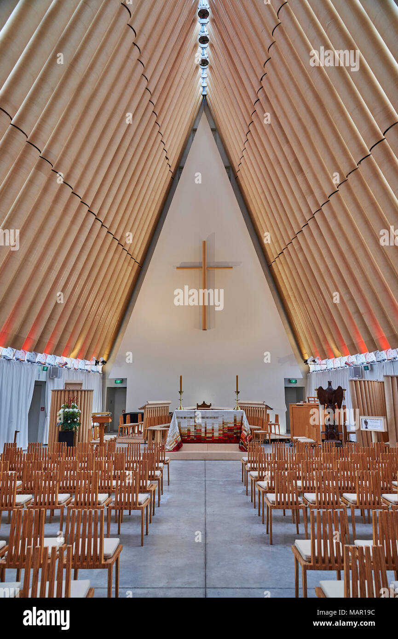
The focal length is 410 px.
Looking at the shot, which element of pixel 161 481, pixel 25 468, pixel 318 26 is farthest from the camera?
pixel 318 26

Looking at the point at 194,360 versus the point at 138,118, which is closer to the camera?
the point at 138,118

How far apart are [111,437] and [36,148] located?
7.01 meters

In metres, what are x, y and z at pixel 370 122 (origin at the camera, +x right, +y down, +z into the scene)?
(2.99, -3.42, 7.18)

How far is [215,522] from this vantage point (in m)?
5.26

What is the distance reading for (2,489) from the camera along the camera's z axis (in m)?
4.43

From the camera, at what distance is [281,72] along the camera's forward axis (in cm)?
950

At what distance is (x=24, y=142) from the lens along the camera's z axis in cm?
720

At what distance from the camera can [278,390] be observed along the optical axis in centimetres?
1557

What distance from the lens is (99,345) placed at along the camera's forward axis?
50.1ft

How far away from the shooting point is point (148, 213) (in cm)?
1556

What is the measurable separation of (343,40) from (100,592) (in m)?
8.62

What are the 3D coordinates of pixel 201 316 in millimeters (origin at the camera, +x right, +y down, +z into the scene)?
(91, -136, 16297)

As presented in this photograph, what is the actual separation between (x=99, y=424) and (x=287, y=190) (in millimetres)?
9085

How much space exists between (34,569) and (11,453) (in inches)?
162

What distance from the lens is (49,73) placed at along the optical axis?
291 inches

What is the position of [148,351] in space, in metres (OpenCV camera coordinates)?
(-1.96, 1.24, 15.97)

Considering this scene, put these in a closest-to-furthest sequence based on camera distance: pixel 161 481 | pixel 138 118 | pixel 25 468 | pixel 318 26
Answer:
pixel 25 468, pixel 161 481, pixel 318 26, pixel 138 118

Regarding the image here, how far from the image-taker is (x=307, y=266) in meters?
12.7

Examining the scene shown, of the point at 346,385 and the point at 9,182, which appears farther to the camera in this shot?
the point at 346,385

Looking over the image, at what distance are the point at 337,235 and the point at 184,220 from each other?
8041mm

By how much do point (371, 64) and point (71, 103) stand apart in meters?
5.75
